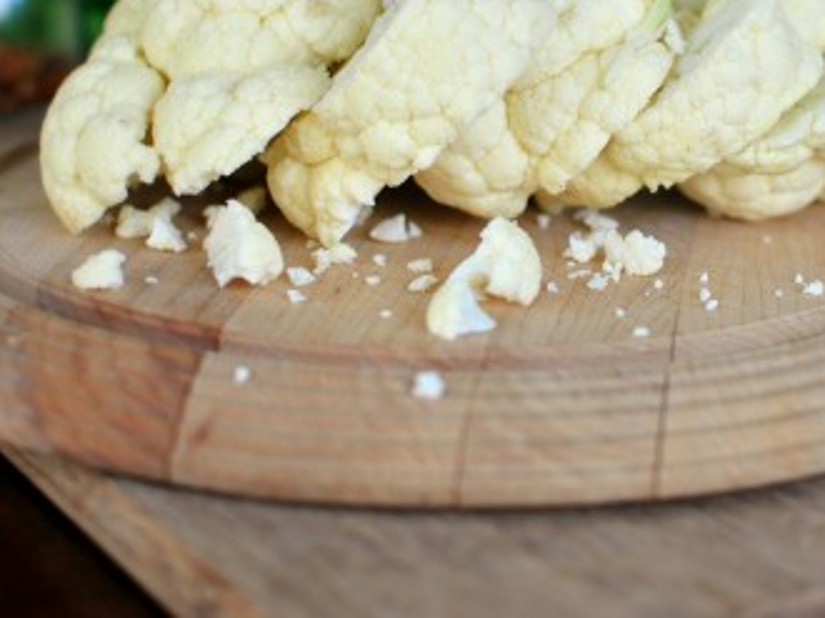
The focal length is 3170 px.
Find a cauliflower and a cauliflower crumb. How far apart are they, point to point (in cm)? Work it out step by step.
Cauliflower: pixel (521, 61), depth ≈ 71.5 cm
Cauliflower crumb: pixel (486, 276), depth ≈ 70.8 cm
Offset across the image ≈ 4.9 cm
Depth offset = 71.5 - 70.8 = 0.7 cm
Total distance = √(offset across the image² + depth offset²) = √(4.9² + 0.7²) = 4.9 cm
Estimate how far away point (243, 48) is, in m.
0.74
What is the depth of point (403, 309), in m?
0.70
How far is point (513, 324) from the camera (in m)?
0.70
